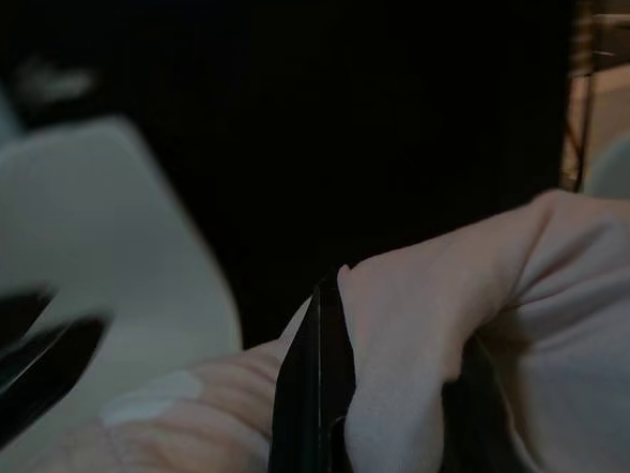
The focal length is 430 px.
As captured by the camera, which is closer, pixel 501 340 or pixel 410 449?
pixel 410 449

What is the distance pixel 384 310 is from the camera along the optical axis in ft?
0.25

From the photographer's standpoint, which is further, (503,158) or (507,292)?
(503,158)

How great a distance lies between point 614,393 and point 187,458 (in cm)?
7.6

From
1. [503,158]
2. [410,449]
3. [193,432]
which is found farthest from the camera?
[503,158]

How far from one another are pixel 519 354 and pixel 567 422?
0.045ft

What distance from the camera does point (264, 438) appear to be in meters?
0.08

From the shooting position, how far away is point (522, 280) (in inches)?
3.20

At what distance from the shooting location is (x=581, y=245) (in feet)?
0.28

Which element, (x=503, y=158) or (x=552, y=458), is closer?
(x=552, y=458)

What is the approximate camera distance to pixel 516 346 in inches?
3.45

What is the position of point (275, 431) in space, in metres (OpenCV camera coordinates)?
(-0.006, 0.030, 0.067)

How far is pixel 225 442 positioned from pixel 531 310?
6.2 cm

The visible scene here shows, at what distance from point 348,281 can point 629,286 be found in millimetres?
51

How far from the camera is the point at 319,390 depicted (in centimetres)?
6.5

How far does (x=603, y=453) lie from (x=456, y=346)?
0.125 feet

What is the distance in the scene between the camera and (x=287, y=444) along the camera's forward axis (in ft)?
0.20

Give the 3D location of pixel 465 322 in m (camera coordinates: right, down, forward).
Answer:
(0.024, 0.014, 0.070)

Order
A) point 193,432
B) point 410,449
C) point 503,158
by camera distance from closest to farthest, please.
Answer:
point 410,449, point 193,432, point 503,158

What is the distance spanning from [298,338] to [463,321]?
2.9cm

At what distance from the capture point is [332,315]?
0.08 m

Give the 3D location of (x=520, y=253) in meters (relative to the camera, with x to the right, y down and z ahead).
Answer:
(0.039, 0.003, 0.082)

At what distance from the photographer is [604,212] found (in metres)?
0.09
